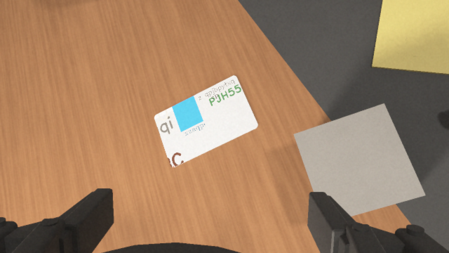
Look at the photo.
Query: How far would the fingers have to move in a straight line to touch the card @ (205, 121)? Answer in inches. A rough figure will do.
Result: That's about 7in.
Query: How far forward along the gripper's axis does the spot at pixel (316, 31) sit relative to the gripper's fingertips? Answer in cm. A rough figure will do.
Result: 19cm from the fingertips.
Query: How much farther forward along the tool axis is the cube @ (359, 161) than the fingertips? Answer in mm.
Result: Looks like 84mm.
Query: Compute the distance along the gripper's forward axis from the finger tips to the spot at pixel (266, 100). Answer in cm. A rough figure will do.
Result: I'd say 18cm.
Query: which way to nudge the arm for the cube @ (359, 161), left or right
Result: Should be right.
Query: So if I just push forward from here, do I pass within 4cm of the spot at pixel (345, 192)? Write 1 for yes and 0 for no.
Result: 0
